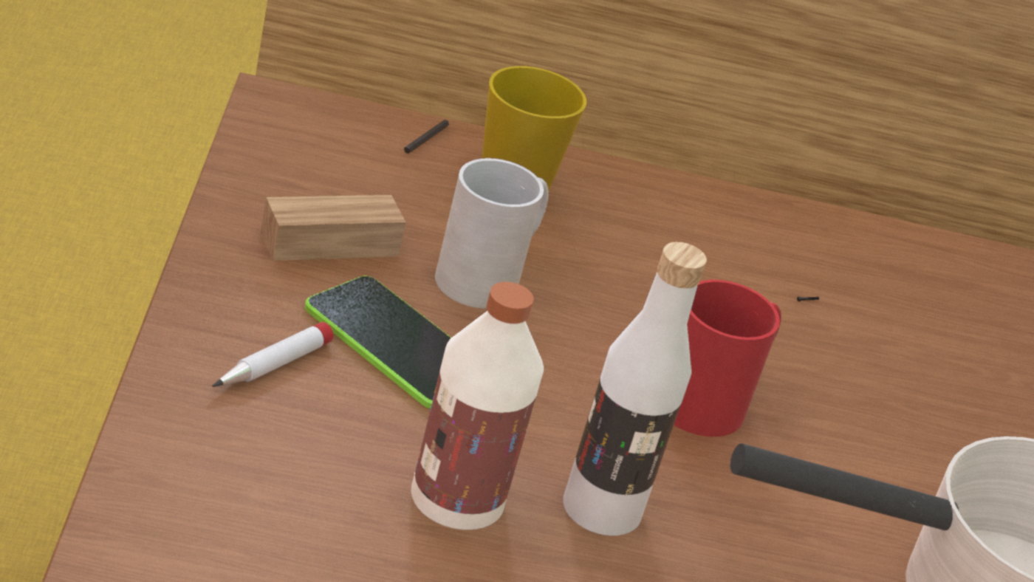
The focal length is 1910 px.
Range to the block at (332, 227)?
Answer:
Approx. 1.57 metres.
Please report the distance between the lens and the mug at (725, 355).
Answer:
Approx. 1.46 metres.
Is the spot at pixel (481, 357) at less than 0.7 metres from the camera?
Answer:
No.
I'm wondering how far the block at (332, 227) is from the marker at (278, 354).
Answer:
Approx. 0.16 metres.
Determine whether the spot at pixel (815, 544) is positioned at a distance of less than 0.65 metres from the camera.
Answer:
No.
